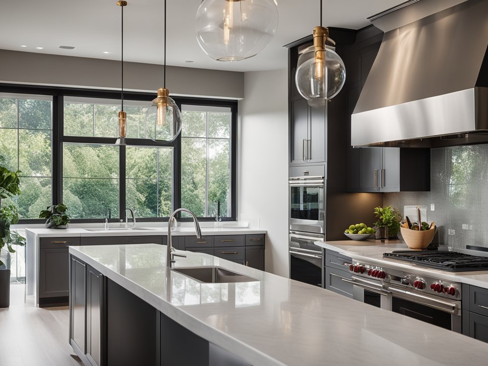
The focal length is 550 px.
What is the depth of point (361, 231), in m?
5.066
